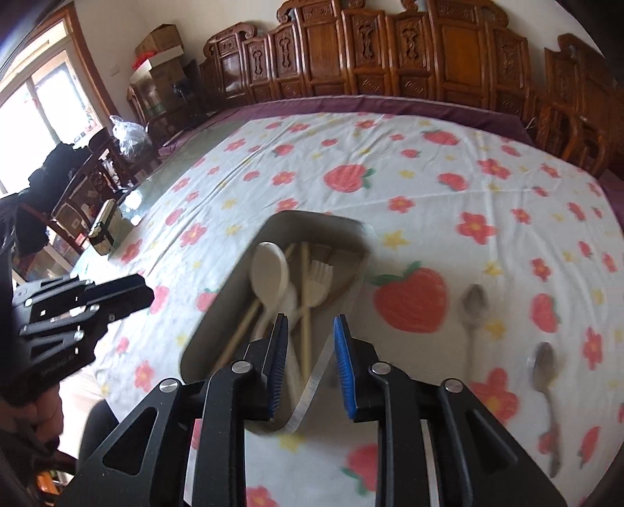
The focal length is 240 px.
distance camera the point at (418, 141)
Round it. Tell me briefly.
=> Depth: 0.40 m.
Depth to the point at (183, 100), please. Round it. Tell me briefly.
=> Maybe 1.27 m.
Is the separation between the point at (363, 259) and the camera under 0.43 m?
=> Yes
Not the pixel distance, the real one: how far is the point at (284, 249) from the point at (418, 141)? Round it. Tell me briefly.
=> 0.35 m
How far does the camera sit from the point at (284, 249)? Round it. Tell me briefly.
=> Roughly 0.30 m.
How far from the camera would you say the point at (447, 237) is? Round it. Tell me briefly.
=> Estimated at 0.26 m.
